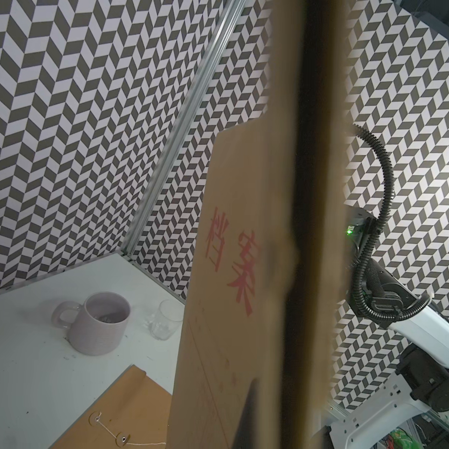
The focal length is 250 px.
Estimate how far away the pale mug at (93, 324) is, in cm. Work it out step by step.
Real size ≈ 11.3 cm
Opposite edges: (87, 299), (101, 354)
Size in pixels = √((101 − 87)² + (354 − 299)²) = 57 px
Depth = focal length × real size ÷ size in pixels = 250 × 11.3 ÷ 57 = 49.6 cm
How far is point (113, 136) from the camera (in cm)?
56.5
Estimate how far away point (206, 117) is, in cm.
73.1
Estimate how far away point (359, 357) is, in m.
0.785
